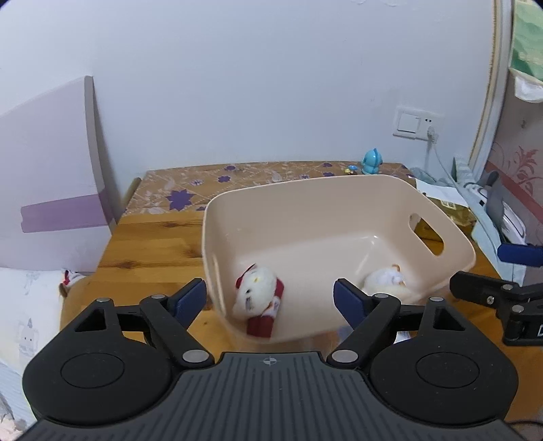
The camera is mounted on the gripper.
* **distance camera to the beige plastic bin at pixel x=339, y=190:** 35.4 cm
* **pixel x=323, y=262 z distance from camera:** 36.9 cm
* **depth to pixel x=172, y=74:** 46.9 cm
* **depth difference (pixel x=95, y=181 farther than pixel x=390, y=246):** 11.2 cm
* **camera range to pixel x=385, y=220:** 38.6 cm
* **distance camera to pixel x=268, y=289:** 28.5 cm
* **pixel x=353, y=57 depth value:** 48.8 cm
